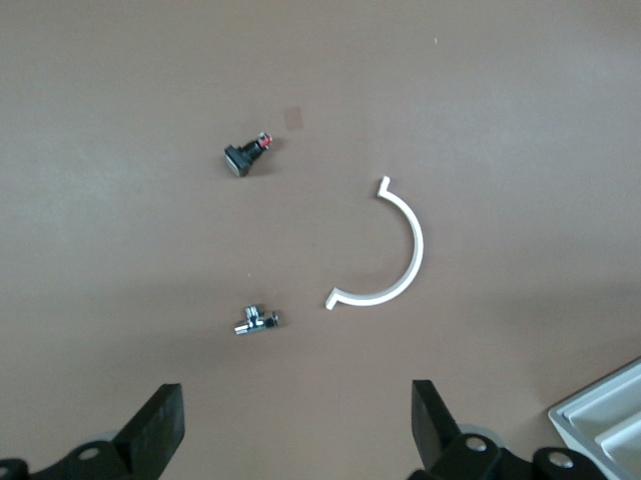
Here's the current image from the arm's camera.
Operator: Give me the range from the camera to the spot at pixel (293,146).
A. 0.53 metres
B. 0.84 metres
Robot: A.
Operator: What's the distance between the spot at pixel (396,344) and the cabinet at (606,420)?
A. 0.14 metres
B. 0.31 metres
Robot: B.
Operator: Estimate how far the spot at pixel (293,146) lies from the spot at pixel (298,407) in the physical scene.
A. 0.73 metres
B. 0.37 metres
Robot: B.
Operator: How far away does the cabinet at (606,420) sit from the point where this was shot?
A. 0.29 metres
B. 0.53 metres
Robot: B.
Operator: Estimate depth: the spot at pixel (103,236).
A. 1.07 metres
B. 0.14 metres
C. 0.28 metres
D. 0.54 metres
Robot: D.
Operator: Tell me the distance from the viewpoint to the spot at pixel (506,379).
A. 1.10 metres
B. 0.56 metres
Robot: B.
